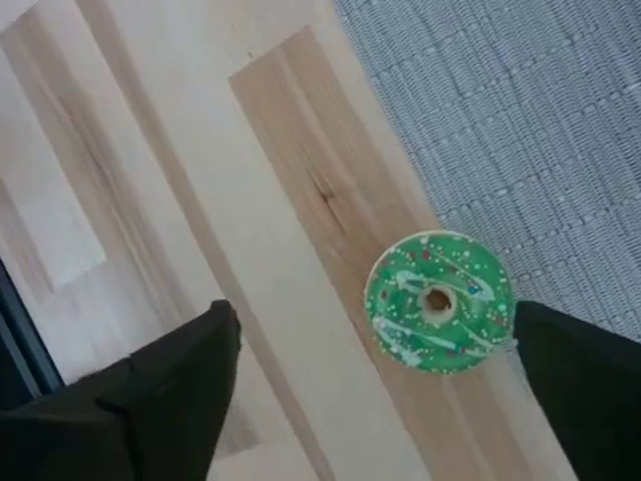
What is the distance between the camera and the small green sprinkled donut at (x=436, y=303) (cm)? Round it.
The camera is 14 cm from the small green sprinkled donut at (x=436, y=303).
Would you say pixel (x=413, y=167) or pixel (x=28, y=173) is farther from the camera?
Looks like pixel (x=28, y=173).
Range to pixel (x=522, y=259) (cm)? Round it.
I'd say 15 cm.
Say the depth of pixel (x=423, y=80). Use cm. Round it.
Roughly 15 cm.
